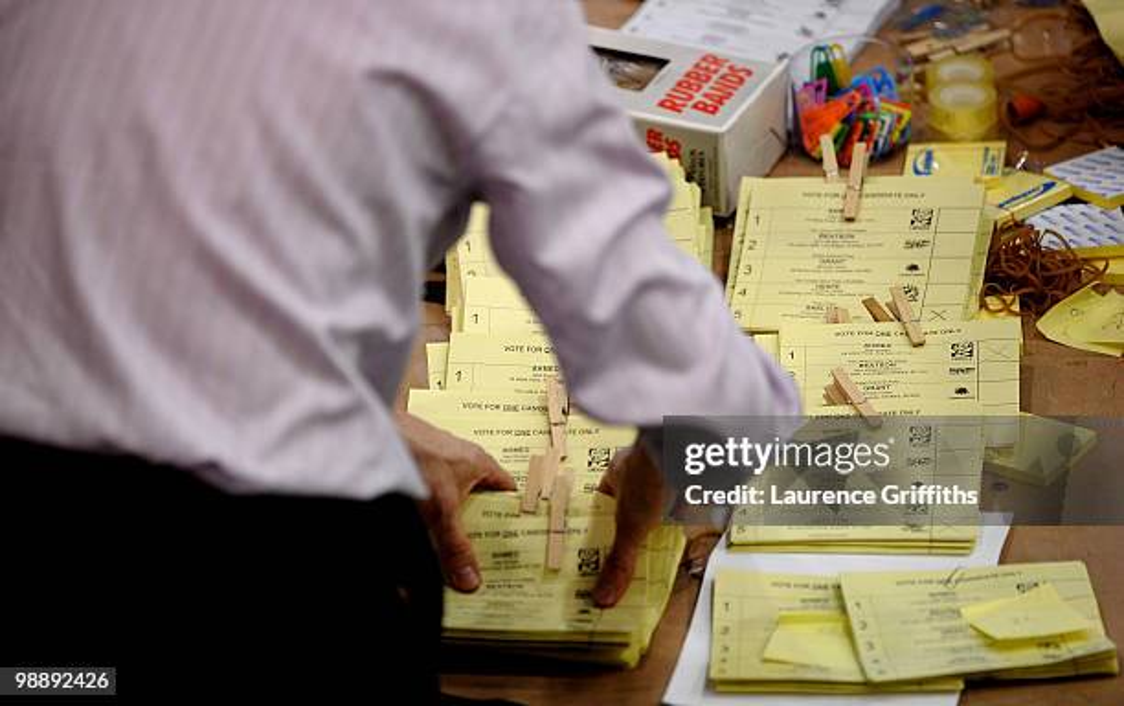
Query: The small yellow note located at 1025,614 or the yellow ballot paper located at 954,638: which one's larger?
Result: the yellow ballot paper
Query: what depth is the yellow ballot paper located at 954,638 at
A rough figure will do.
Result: roughly 5 feet
